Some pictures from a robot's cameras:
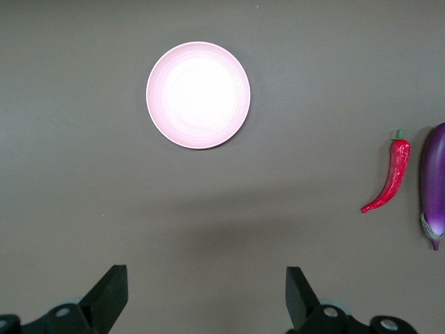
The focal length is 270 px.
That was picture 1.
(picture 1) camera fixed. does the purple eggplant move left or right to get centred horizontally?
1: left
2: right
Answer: 1: left
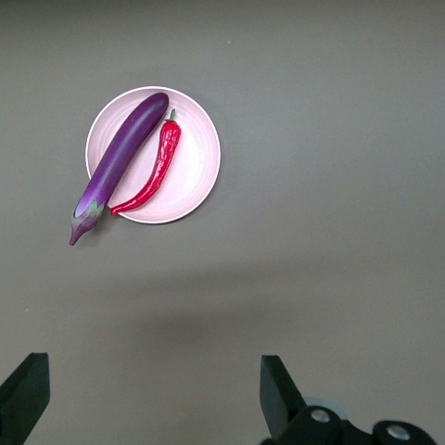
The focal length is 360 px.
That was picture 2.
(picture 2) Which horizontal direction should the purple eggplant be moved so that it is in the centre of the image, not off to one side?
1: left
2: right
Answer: 2: right
